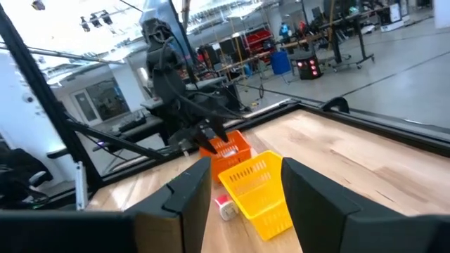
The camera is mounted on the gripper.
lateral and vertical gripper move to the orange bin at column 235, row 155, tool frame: Right by 0.9 cm, then down by 17.1 cm.
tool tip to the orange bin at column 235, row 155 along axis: 34.2 cm.
